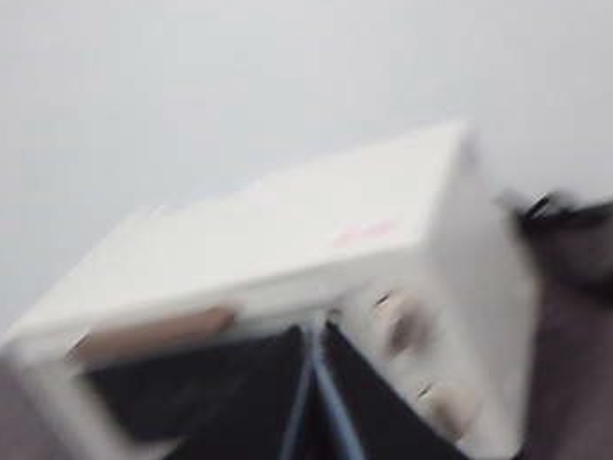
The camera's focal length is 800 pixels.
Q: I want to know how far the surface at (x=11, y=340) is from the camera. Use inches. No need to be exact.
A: About 25 in.
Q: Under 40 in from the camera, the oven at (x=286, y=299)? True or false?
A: True.
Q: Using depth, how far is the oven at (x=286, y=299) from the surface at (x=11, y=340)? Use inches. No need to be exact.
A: About 10 in.
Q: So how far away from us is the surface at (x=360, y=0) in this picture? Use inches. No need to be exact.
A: About 33 in.
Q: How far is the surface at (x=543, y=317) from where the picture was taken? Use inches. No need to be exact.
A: About 29 in.
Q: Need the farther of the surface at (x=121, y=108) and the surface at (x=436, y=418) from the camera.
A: The surface at (x=121, y=108).
